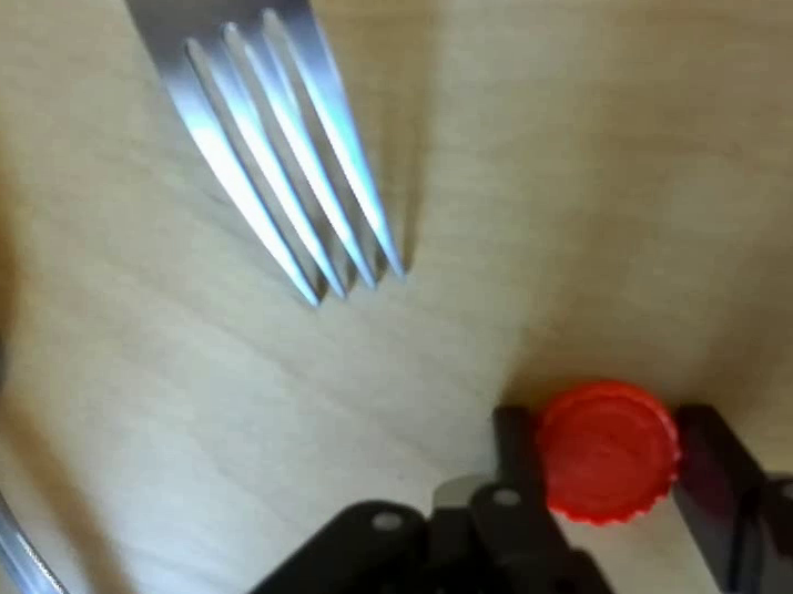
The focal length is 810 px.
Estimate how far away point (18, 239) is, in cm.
16.2
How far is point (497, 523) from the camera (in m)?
0.120
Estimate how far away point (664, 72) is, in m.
0.148
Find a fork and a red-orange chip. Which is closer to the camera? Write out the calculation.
Fork: pixel (223, 14), depth ≈ 13.0 cm
Red-orange chip: pixel (608, 439), depth ≈ 16.7 cm
Depths: 13.0 < 16.7
Answer: fork
